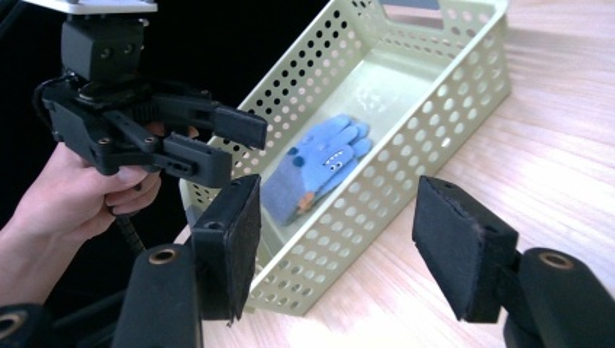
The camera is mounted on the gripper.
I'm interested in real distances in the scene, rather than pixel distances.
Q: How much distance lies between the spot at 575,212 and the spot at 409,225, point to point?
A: 106 millimetres
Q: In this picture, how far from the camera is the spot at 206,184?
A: 188 millimetres
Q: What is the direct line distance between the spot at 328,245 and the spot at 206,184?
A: 104 millimetres
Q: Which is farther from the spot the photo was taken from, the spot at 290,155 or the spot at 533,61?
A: the spot at 290,155
